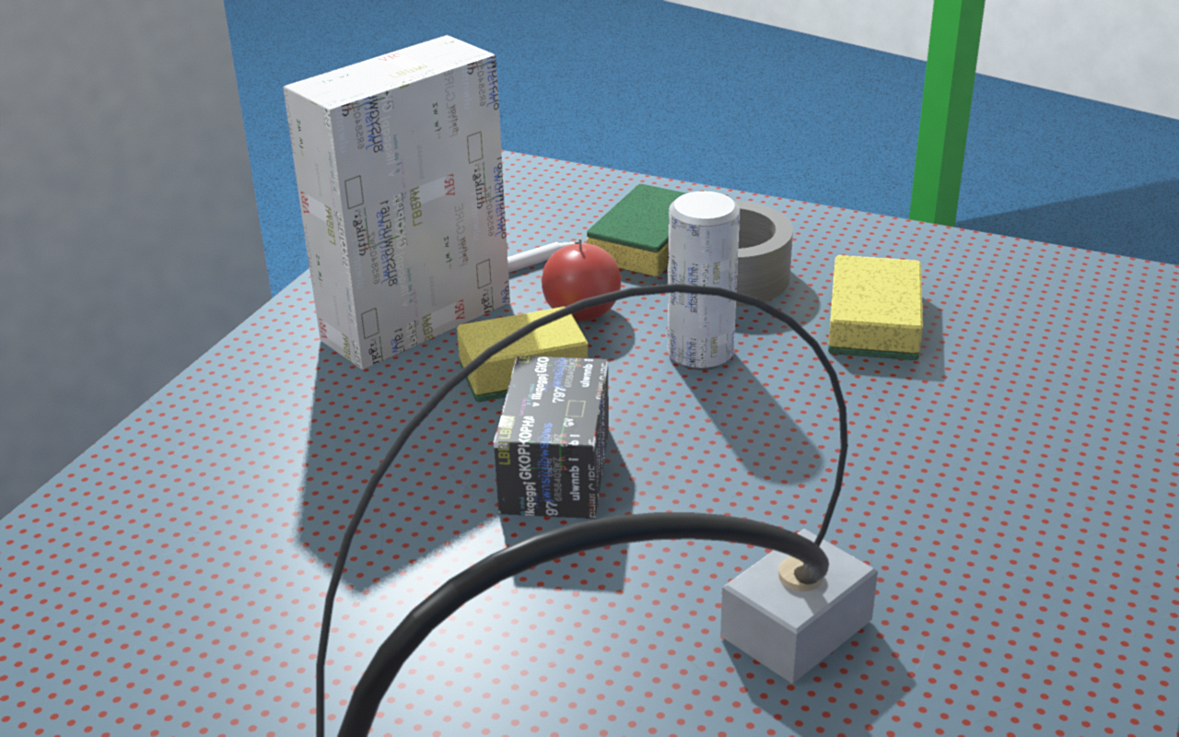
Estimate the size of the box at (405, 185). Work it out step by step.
Real size ≈ 23.1 cm
Opposite edges: (387, 54), (428, 339)
Size in the image = √((428 − 387)² + (339 − 54)²) = 288 px
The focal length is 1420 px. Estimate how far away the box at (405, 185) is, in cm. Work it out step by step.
Distance from the camera = focal length × real size ÷ size in the image = 1420 × 23.1 ÷ 288 = 113.9 cm
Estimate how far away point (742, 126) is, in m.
3.239
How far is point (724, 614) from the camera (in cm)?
86.2
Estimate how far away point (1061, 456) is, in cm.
102.3
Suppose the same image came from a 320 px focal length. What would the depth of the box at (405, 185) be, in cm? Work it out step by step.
Distance from the camera = focal length × real size ÷ size in the image = 320 × 23.1 ÷ 288 = 25.7 cm
